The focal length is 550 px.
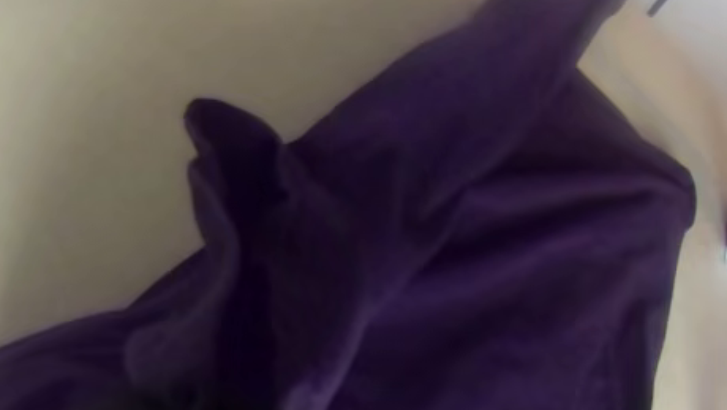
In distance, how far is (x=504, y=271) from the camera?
13.99 inches

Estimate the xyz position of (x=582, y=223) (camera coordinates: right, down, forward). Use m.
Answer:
(0.171, 0.011, 0.397)

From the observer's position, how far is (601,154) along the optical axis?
1.486ft

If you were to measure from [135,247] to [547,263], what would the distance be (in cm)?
27.5

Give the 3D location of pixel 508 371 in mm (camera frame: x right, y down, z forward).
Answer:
(96, 99, 327)

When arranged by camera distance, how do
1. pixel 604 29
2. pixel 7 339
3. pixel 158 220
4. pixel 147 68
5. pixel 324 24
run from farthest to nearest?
1. pixel 604 29
2. pixel 324 24
3. pixel 147 68
4. pixel 158 220
5. pixel 7 339

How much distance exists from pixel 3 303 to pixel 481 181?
1.023 feet

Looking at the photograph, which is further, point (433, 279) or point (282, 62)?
point (282, 62)

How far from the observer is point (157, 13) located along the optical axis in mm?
380

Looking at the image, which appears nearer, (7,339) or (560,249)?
(7,339)

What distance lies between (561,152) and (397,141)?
7.57 inches

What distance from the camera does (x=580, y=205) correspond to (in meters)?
0.405

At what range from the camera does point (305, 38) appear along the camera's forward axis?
41.4cm

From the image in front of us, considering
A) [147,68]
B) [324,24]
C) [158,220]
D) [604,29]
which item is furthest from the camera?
[604,29]

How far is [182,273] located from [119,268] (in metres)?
0.037

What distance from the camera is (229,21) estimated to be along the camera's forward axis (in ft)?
1.306

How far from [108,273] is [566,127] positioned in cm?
38.9

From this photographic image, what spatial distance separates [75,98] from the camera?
32.1 cm

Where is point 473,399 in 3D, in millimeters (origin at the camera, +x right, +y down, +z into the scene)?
(72, 112, 312)

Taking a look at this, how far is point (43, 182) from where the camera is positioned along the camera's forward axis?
0.943 feet

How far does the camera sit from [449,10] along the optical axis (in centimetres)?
50.0

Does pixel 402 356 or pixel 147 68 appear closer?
pixel 402 356

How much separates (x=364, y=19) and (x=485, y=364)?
28.9 cm
